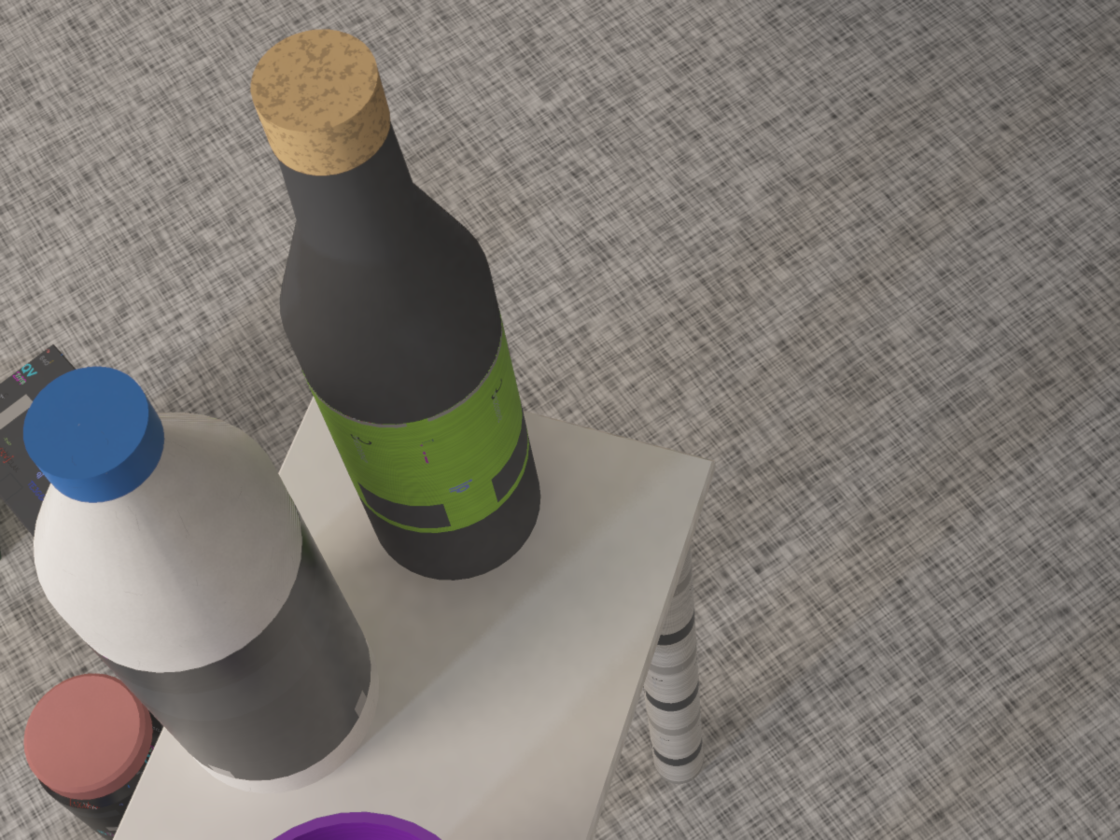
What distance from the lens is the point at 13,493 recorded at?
0.822m

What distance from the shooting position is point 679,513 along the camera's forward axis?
599 millimetres

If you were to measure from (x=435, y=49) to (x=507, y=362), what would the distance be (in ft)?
1.986

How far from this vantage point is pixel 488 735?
0.568 m

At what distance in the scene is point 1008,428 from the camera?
92.5cm

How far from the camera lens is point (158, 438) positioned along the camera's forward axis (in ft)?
1.362

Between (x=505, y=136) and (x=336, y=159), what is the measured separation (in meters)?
0.646

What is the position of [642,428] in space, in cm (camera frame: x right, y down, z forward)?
(4.5, 0.5, 94.5)

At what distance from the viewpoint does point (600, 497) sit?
604 mm

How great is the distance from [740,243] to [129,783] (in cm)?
44.8

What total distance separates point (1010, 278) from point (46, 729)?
1.836 feet

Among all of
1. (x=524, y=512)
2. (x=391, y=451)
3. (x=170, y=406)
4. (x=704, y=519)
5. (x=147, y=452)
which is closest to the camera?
(x=147, y=452)

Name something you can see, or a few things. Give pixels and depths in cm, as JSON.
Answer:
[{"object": "bottle", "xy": [394, 320], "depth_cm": 45.9}]

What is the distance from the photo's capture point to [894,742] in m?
0.852

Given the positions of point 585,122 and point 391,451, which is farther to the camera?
point 585,122

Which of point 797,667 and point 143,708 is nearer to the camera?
point 143,708

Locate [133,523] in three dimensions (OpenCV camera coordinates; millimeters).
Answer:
(-104, 25, 424)

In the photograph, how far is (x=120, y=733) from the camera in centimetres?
78.9
